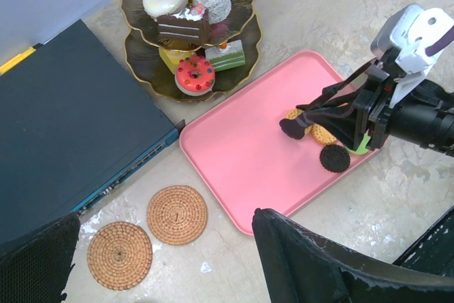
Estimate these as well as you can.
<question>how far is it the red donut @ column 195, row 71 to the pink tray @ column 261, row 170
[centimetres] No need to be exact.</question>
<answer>Roughly 20 centimetres in a straight line.</answer>
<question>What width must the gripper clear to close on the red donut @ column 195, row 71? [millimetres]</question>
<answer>65 millimetres or so.</answer>
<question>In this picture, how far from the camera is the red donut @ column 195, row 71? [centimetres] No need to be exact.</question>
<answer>I'd estimate 49 centimetres.</answer>
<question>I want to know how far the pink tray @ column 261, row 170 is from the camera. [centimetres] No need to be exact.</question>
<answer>It's roughly 49 centimetres from the lens.</answer>
